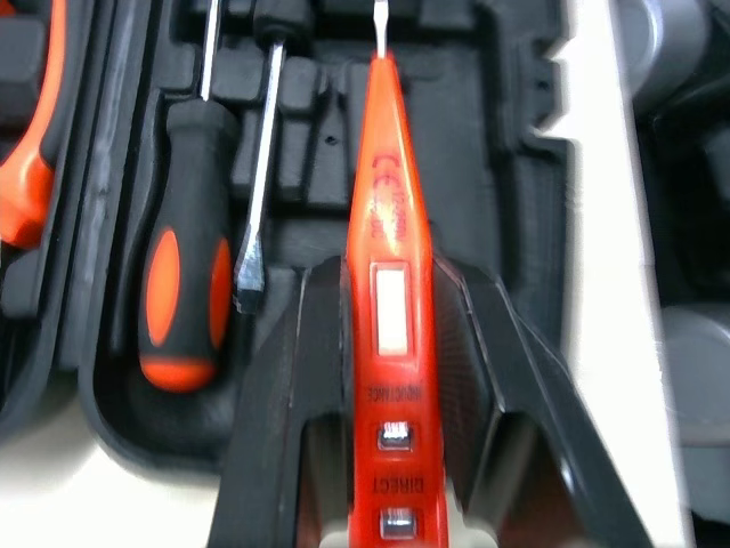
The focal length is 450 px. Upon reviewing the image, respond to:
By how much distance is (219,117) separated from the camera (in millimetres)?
122

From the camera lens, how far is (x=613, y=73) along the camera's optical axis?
0.181 meters

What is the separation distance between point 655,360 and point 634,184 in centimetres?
6.4

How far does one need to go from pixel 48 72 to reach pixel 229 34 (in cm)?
5.2

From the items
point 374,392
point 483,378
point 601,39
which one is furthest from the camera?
point 601,39

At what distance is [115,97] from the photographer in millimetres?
120

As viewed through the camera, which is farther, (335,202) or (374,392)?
(335,202)

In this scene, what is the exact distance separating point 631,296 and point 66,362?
0.551 feet

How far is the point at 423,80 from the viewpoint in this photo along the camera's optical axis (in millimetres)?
151

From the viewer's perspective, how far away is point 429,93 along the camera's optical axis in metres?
0.150

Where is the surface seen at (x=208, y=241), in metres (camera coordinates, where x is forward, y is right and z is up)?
(0.112, -0.040, 0.008)

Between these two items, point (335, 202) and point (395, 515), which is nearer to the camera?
point (395, 515)

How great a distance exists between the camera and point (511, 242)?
0.131 metres

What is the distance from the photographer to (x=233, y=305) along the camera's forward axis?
0.119 meters

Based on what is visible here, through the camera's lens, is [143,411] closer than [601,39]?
Yes

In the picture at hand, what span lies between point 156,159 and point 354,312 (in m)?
0.073

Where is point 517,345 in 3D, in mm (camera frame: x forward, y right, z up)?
(64, 22, -10)

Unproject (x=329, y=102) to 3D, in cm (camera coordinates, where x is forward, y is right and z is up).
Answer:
(13.6, -1.1, 5.2)

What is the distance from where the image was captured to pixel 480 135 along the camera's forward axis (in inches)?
5.80

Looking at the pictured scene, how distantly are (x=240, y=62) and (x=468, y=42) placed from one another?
0.254 ft

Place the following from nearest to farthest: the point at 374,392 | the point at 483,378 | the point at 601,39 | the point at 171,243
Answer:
the point at 483,378, the point at 374,392, the point at 171,243, the point at 601,39

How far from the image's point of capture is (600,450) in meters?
0.055

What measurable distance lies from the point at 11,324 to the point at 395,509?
105mm
